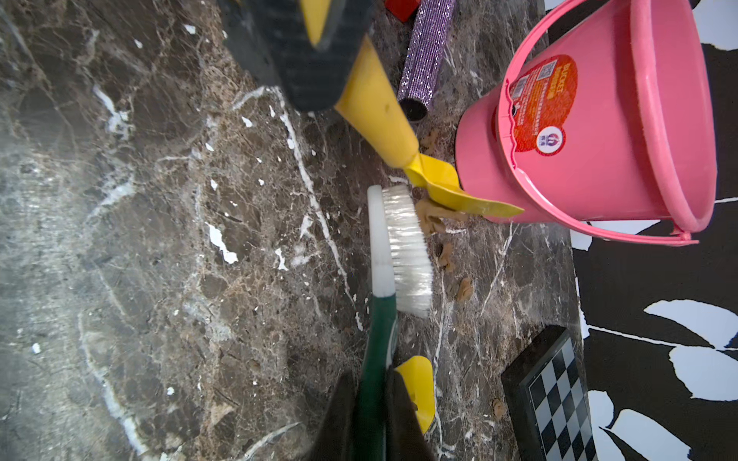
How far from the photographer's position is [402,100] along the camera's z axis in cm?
26.2

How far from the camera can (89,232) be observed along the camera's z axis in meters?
0.158

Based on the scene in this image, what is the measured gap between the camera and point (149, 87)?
6.96 inches

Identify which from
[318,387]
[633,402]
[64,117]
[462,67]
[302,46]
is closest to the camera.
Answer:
[302,46]

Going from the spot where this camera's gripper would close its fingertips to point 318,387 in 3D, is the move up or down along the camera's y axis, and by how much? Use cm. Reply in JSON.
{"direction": "down", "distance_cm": 7.1}

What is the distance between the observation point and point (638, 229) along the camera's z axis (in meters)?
0.435

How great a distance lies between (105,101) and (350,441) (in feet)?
0.755

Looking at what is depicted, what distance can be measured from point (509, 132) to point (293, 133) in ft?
0.663

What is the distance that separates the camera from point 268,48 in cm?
5.9

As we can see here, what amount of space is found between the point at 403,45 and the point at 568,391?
501 millimetres

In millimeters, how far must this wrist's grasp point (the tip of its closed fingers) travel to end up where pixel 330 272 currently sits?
146

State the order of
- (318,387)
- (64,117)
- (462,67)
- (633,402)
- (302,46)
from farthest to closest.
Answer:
(633,402)
(462,67)
(318,387)
(64,117)
(302,46)

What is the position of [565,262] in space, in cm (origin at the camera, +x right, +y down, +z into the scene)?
(36.1, 4.3, 46.5)

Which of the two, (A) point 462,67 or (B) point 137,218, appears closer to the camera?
(B) point 137,218

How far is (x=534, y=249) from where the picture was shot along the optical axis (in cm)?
41.5

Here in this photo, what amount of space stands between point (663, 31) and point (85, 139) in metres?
0.370

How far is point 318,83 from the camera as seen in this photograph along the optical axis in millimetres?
68

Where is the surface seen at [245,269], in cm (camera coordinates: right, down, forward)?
(-9.3, 2.4, 20.1)

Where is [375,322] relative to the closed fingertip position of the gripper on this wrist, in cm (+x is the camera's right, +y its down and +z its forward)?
(0.3, -2.0, 0.6)

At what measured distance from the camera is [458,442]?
30.6cm

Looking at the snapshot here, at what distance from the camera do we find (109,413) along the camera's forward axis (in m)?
0.158

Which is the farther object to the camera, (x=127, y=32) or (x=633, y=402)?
(x=633, y=402)

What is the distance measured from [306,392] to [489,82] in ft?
1.441

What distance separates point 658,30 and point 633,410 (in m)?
0.580

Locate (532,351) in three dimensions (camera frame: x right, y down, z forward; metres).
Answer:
(0.242, 0.155, 0.374)

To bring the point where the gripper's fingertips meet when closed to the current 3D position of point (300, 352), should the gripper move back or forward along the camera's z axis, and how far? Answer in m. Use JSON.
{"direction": "forward", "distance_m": 0.123}
